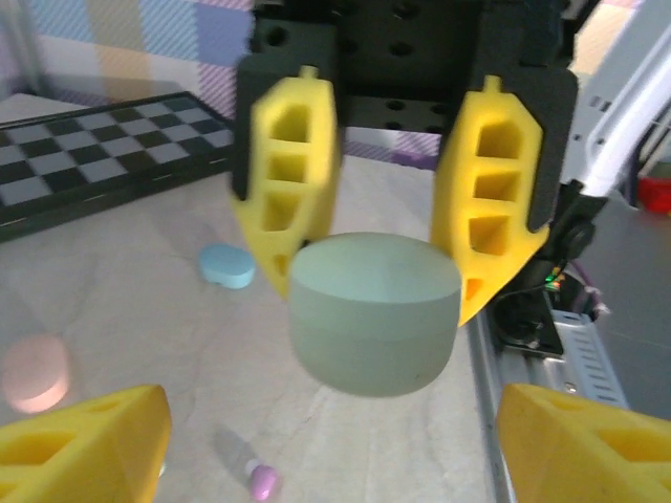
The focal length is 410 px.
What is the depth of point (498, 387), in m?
0.370
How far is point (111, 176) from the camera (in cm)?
46.4
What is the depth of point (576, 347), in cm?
42.2
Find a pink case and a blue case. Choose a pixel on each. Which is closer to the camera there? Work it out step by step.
Pink case: at (34, 372), depth: about 29.9 cm
Blue case: at (226, 266), depth: about 40.7 cm
Depths: 29.9 < 40.7
Closer: pink case
